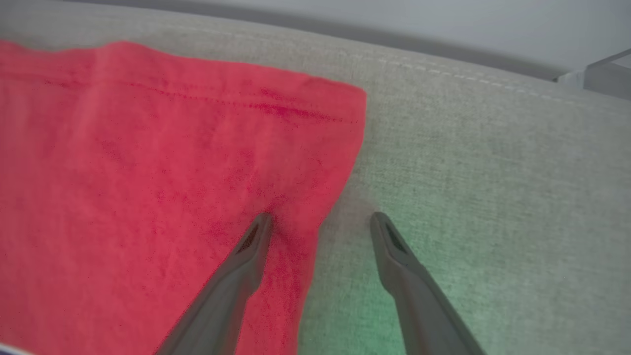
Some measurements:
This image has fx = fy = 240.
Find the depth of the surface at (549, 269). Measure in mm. 123
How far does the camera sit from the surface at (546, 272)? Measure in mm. 123
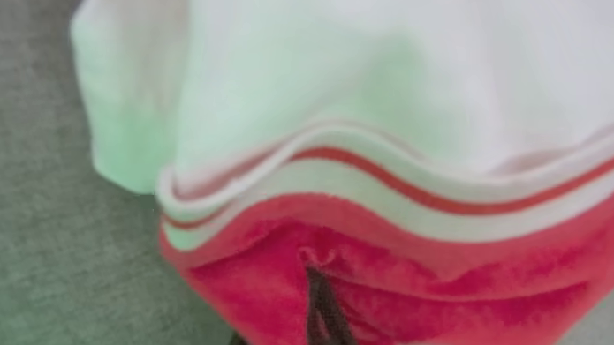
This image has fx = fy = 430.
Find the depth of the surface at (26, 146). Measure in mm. 83
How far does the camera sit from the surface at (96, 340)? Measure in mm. 83
